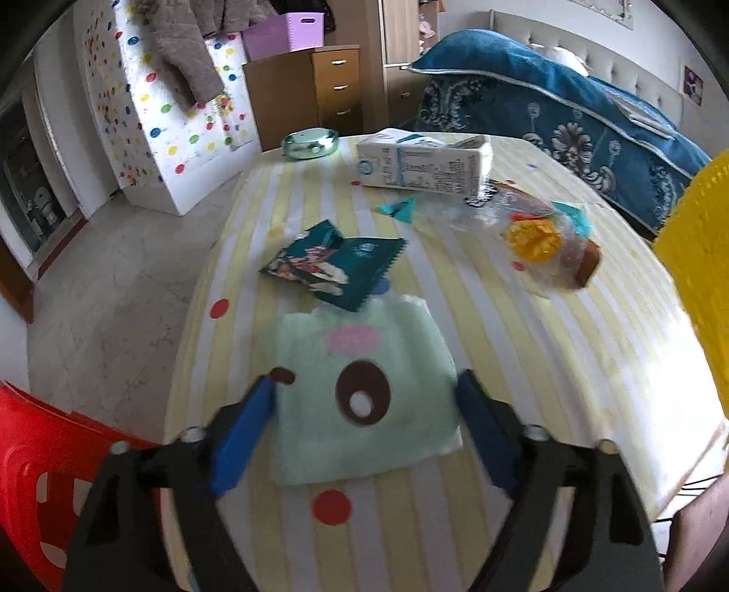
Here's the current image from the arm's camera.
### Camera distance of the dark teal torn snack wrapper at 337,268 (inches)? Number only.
5.7

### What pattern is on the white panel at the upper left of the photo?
It is covered in multicoloured dots.

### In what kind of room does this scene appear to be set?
A bedroom

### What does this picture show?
A black gripper reaches toward a pale green cloth on a table scattered with wrappers and a small box, with a bed and drawers in the background.

